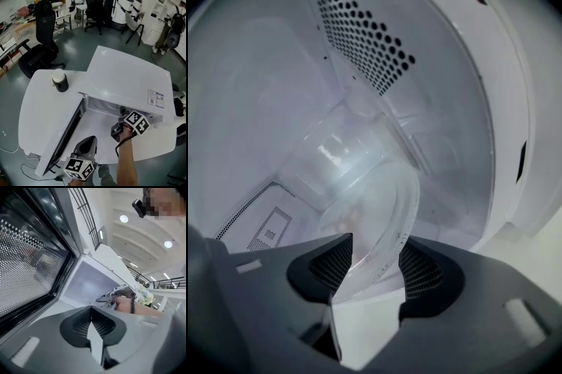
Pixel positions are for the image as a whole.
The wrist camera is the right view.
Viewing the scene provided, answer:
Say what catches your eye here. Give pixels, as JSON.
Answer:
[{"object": "turntable plate", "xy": [360, 190]}]

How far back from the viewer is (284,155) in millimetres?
224

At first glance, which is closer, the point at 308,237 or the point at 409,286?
the point at 409,286

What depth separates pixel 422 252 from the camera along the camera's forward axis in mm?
61

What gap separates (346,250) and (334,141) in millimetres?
253

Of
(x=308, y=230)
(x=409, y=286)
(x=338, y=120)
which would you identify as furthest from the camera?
(x=308, y=230)

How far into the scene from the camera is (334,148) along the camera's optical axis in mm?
268

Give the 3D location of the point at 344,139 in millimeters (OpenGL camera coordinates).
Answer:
(-79, 119, -261)

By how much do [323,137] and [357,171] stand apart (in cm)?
12.6

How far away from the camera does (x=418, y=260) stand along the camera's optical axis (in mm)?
64

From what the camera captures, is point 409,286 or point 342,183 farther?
point 342,183

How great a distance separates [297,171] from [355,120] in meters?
0.205

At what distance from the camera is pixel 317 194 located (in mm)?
311

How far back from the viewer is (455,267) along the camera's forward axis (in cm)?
4.3

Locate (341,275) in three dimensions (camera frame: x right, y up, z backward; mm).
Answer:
(-29, -79, -81)

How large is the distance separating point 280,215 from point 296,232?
62 millimetres

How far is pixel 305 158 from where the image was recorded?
25.8 cm

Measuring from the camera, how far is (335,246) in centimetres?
7.1
